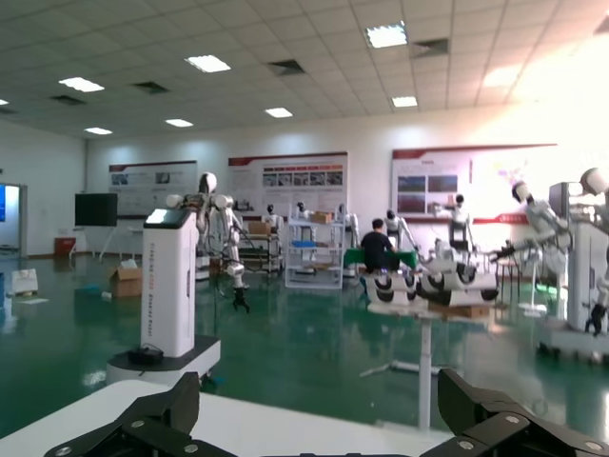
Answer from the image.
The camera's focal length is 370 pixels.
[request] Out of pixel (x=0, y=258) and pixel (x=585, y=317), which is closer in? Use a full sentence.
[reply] In the comparison between pixel (x=0, y=258) and pixel (x=585, y=317), the closer to the camera is pixel (x=585, y=317).
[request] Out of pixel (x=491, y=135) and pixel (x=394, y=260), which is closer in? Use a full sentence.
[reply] In the comparison between pixel (x=491, y=135) and pixel (x=394, y=260), the closer to the camera is pixel (x=394, y=260).
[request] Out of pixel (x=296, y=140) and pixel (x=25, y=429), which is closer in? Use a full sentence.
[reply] In the comparison between pixel (x=296, y=140) and pixel (x=25, y=429), the closer to the camera is pixel (x=25, y=429).
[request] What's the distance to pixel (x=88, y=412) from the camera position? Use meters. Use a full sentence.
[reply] Looking through the camera, pixel (x=88, y=412) is about 0.81 meters away.
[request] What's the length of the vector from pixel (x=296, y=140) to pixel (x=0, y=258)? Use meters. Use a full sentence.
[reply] The distance from pixel (x=296, y=140) to pixel (x=0, y=258) is 5.58 meters.
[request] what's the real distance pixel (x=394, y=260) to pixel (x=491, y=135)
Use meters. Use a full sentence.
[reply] A string stretched from pixel (x=394, y=260) to pixel (x=491, y=135) would measure 3.06 meters.
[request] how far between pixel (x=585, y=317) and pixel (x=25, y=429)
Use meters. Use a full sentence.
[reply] The actual distance between pixel (x=585, y=317) and pixel (x=25, y=429) is close to 3.20 meters.
